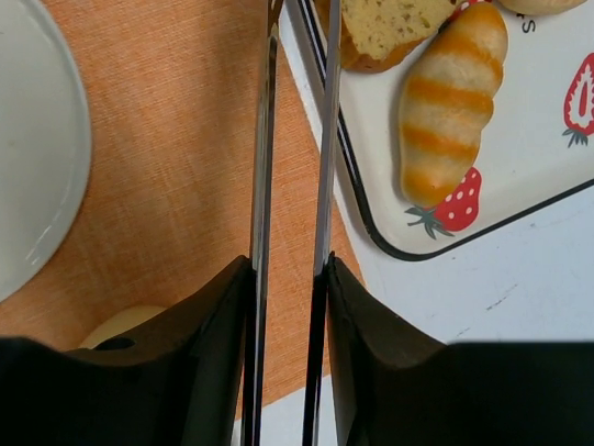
The TCP must translate sideways to align with the strawberry-printed tray at [573, 122], by 21.0 centimetres to the right.
Right now, the plate at [22, 114] is 16.3 centimetres from the gripper tips.
The Euclidean distance from the gripper fingertips to the bread at [451, 85] is 16.7 centimetres.
Seen from the camera, the strawberry-printed tray at [573, 122] lies at a depth of 32.6 centimetres.
